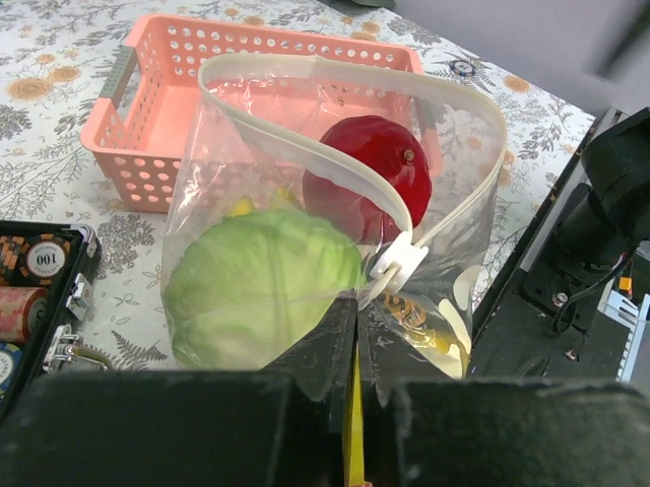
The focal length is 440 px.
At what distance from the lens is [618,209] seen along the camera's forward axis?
0.338 metres

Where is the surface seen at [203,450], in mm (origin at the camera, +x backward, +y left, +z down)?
(-31, 8, 14)

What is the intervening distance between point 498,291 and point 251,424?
412 millimetres

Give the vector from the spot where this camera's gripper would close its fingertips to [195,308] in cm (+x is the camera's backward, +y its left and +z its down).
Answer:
(-4.2, 6.6, 0.8)

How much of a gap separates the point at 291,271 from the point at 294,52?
38.4cm

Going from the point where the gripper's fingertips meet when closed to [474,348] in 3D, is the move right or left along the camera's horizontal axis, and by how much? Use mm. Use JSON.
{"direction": "right", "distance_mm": 118}

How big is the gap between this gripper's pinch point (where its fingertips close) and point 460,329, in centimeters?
7.0

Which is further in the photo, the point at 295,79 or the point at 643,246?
the point at 643,246

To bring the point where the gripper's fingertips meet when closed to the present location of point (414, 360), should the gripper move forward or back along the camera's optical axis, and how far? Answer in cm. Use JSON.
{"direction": "back", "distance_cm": 6.5}

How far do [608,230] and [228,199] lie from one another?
0.347 metres

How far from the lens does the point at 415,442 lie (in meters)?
0.030

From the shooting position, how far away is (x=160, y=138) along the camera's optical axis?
1.563 feet

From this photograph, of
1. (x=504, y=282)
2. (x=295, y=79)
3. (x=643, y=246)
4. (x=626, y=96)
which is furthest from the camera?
(x=626, y=96)

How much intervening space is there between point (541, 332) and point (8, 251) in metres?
0.434

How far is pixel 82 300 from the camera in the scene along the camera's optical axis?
1.074 ft

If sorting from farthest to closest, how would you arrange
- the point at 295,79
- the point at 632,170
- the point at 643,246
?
the point at 643,246 > the point at 632,170 > the point at 295,79

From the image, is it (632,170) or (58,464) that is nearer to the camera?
(58,464)

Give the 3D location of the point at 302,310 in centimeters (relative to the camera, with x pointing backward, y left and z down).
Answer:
(-17.3, 0.8, 2.7)

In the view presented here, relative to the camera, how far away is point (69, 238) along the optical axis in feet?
1.178

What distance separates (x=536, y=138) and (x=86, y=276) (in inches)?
20.85

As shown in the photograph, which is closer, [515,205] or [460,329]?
[460,329]

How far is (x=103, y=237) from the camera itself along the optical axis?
0.399m

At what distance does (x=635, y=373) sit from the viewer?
1.187ft

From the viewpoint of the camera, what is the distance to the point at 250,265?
0.611 ft

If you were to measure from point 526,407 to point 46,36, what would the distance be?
694 millimetres

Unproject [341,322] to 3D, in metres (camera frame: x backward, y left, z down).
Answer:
(-0.110, -0.004, 0.020)

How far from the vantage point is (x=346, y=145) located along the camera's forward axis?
0.747 ft
